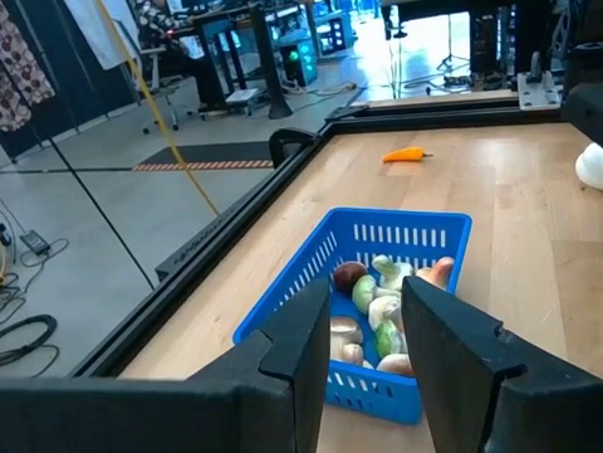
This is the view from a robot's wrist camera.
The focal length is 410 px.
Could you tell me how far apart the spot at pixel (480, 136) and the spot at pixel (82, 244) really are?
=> 2.50m.
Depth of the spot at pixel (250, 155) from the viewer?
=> 3.13m.
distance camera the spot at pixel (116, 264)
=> 2.19m.
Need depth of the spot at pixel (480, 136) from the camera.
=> 0.54m.
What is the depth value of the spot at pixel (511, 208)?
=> 0.38m.
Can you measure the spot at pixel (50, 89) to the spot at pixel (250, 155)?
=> 2.52m.
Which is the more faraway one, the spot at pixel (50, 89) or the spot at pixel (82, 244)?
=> The spot at pixel (50, 89).
